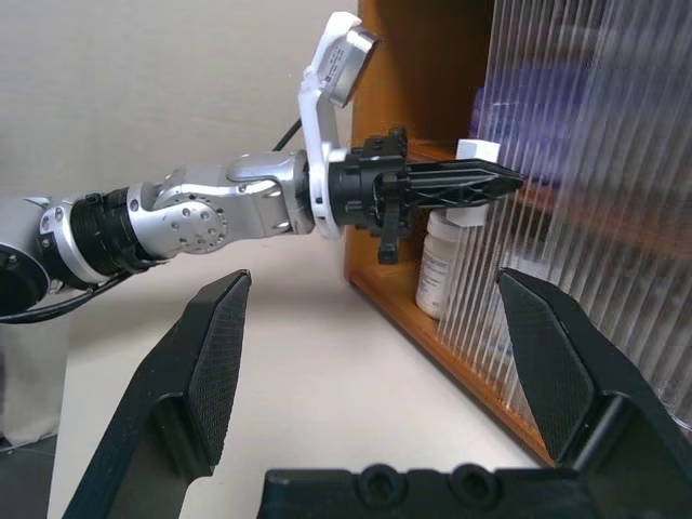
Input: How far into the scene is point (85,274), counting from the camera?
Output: 28.7 centimetres
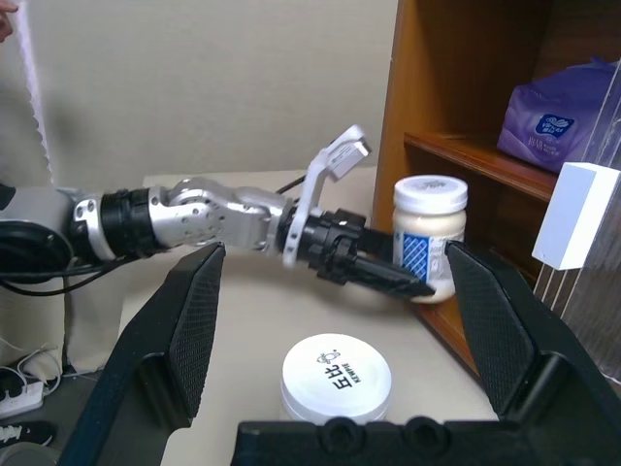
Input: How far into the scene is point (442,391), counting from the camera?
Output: 30.4 centimetres
